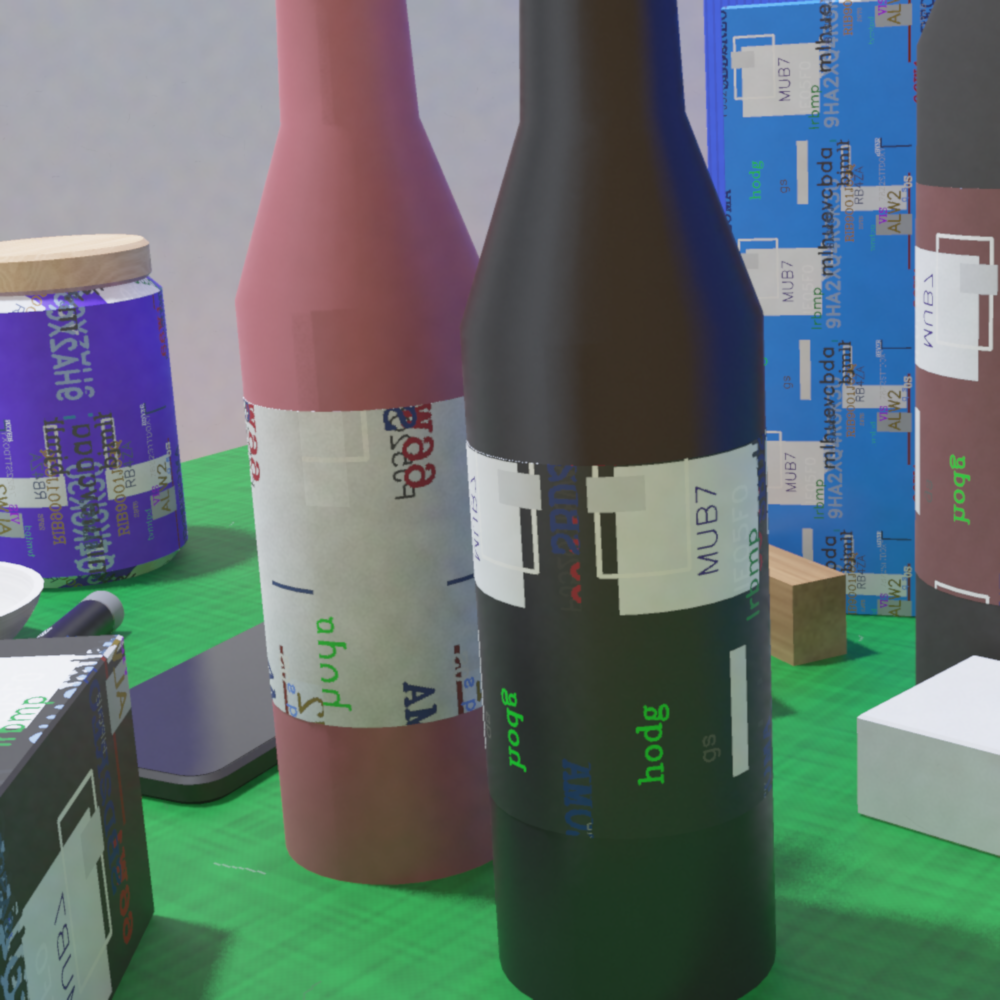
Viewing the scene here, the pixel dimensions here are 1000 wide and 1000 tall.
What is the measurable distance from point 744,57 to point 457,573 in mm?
235

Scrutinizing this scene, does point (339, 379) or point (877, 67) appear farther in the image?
point (877, 67)

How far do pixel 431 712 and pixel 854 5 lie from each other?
0.898 ft

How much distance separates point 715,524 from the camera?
332 mm

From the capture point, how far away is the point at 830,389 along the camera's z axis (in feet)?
1.884

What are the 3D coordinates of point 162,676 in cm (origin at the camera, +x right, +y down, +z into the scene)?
(-10.5, 5.5, 54.6)

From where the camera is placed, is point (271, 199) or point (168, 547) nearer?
point (271, 199)

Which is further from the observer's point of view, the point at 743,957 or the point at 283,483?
the point at 283,483

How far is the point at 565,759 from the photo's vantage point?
341 mm

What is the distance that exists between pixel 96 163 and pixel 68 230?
47 mm

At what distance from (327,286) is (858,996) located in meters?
0.187

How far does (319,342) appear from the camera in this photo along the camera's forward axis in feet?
1.267

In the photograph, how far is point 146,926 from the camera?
0.401m

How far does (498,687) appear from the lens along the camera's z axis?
1.150 feet

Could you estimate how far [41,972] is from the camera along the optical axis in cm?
32.6

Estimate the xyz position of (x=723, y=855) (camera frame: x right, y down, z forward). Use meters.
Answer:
(0.044, 0.071, 0.348)

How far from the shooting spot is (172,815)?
463 mm
